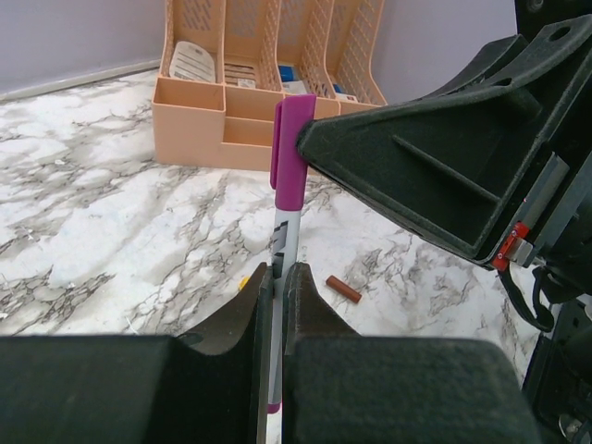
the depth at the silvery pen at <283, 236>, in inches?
About 5.4 inches.

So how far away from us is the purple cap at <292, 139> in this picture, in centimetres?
About 12.9 centimetres.

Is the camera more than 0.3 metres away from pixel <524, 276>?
Yep.

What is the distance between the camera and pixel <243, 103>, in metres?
About 0.489 metres.

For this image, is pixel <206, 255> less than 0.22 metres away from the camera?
Nope.

